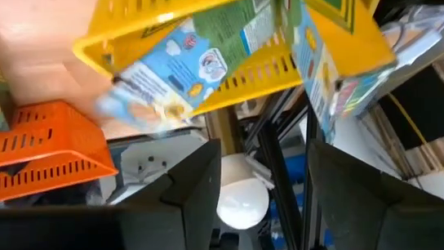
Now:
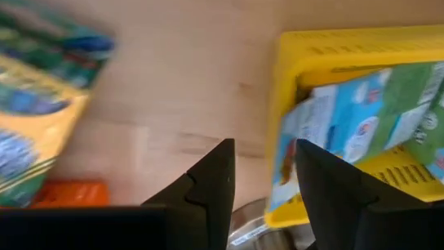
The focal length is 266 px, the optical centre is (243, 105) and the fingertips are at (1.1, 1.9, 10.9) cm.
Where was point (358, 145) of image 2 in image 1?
[214, 69]
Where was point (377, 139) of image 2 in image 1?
[232, 55]
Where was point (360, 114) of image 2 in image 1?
[191, 56]
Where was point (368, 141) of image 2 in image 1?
[223, 61]
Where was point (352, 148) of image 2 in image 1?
[209, 73]
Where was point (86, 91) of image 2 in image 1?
out of view
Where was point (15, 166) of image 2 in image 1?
out of view
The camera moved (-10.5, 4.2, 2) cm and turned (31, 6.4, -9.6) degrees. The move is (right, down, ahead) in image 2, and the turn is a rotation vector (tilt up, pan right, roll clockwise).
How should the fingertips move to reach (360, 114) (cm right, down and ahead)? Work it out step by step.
In image 1: (191, 56)
Lens distortion: small
Without the rotation = (191, 56) rotated by (-31, -6.4, 9.6) degrees = (153, 193)
Disparity in x = 153 − 360 = -207 px
Pixels from centre = 153 − 243 = -90 px
Depth = (focal length × move right − pixels from centre × move ahead) ÷ disparity = (266 × (-10.5) − (-90) × 2) ÷ (-207) = (-2793 − (-180)) ÷ (-207) = -2613 ÷ (-207) = 12.6 cm
Right of the camera = (x − centre x) × depth ÷ focal length = (360 − 243) × 12.6 ÷ 266 = 5.5 cm
Down from the camera = (y − centre y) × depth ÷ focal length = (114 − 105) × 12.6 ÷ 266 = 0.4 cm
Offset = (right, down, depth) − fingertips = (5.5, 0.4, 12.6) − (1.1, 1.9, 10.9) = (4.4, -1.5, 1.7) cm
Between the fingers? no
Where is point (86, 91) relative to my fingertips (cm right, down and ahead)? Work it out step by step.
In image 1: out of view, so can't triangulate
Depth by eye ≈ 11.9 cm
Right of the camera = (x − centre x) × depth ÷ focal length = (86 − 243) × 11.9 ÷ 266 = -7.0 cm
Down from the camera = (y − centre y) × depth ÷ focal length = (91 − 105) × 11.9 ÷ 266 = -0.6 cm
Offset = (right, down, depth) − fingertips = (-7.0, -0.6, 11.9) − (1.1, 1.9, 10.9) = (-8.1, -2.5, 1.0) cm
Between the fingers? no
